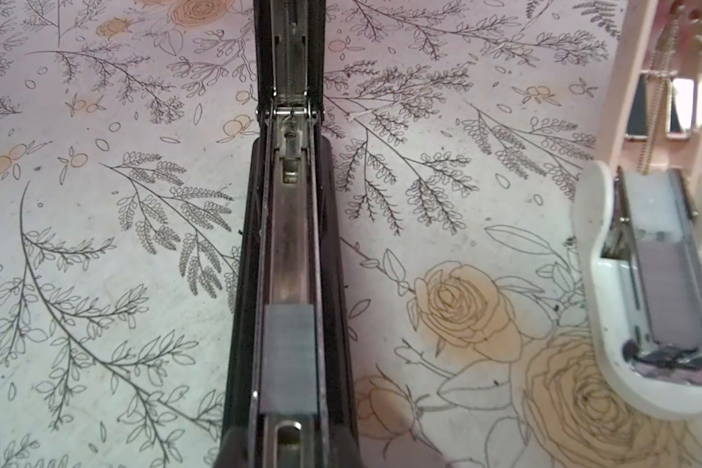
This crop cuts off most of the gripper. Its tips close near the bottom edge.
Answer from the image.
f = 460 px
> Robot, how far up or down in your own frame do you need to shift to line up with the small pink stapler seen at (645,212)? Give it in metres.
up 0.026
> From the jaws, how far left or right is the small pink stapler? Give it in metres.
right 0.102
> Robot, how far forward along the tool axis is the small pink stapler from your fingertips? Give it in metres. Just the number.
0.049
